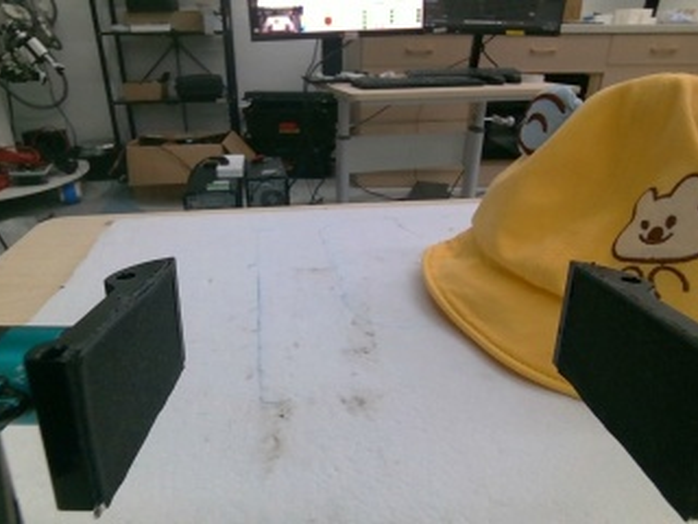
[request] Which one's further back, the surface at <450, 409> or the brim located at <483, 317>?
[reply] the brim located at <483, 317>
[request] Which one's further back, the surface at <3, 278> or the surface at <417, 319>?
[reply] the surface at <3, 278>
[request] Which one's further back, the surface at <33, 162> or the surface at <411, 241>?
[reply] the surface at <33, 162>
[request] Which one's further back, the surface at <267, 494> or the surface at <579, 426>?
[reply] the surface at <579, 426>
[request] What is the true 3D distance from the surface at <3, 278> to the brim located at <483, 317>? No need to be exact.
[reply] 0.35 m
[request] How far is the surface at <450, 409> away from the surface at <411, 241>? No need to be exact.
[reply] 0.19 m
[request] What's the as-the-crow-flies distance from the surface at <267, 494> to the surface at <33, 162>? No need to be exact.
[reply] 2.74 m
